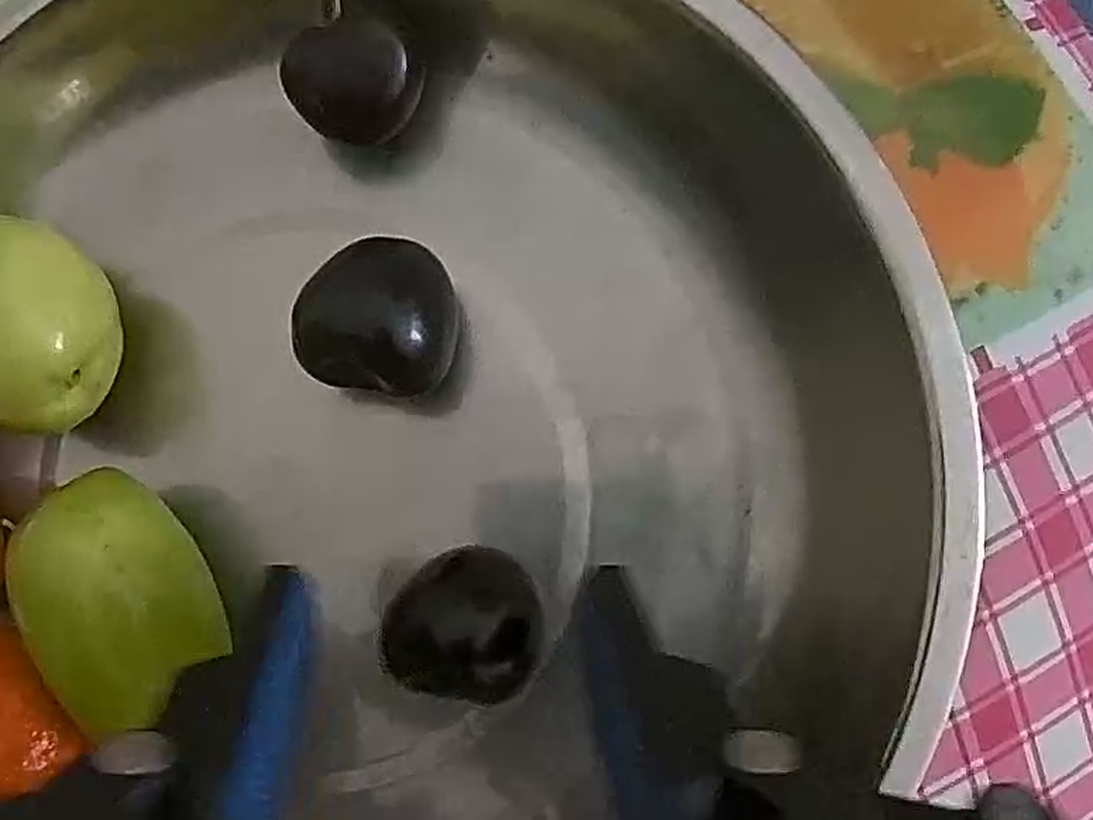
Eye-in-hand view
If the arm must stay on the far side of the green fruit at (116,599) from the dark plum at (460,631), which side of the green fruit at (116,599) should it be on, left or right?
left

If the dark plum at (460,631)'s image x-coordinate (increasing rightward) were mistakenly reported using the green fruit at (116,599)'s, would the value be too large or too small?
too small

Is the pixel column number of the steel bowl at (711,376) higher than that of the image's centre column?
yes

